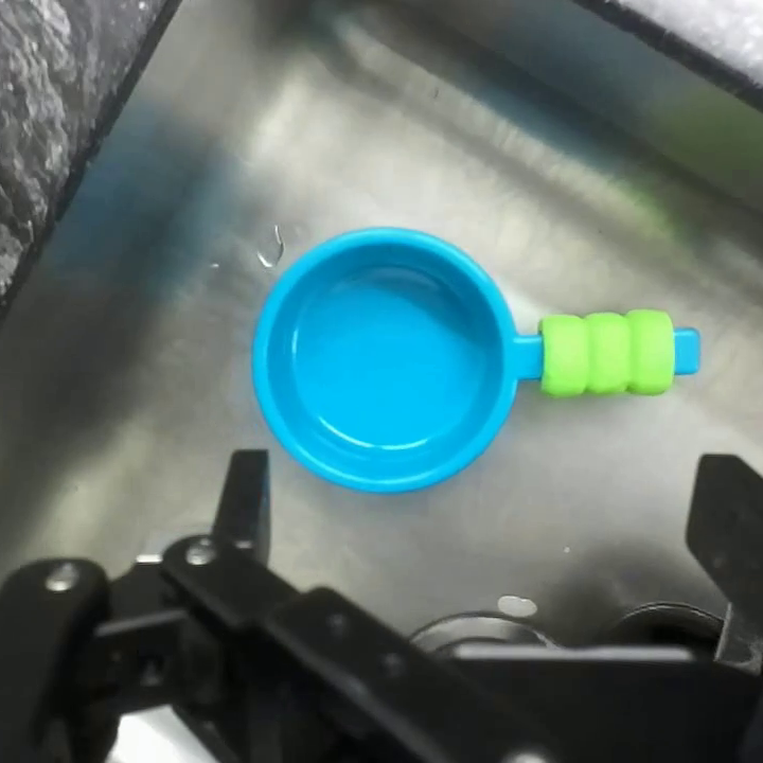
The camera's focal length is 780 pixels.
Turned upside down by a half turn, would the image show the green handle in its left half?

Yes

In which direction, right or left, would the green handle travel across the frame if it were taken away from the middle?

Right

